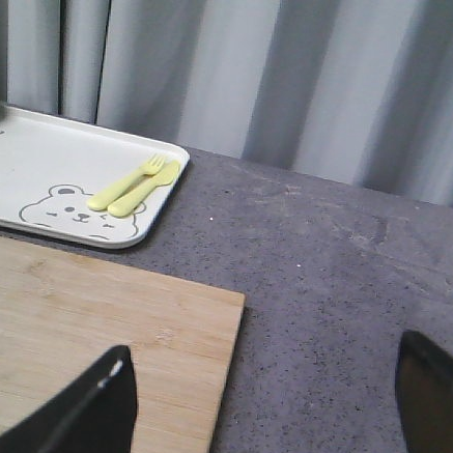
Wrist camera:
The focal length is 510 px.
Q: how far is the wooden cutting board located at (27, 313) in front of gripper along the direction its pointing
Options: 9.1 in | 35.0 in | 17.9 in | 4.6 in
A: 9.1 in
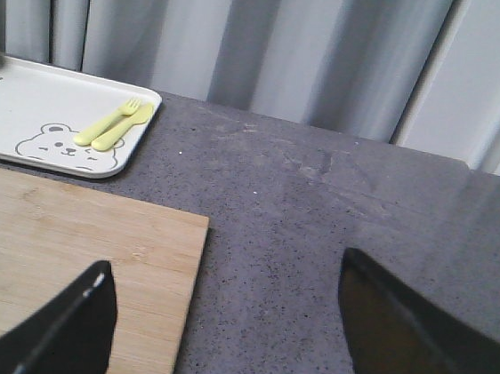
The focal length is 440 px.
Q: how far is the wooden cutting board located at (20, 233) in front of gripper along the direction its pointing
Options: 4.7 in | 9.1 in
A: 9.1 in
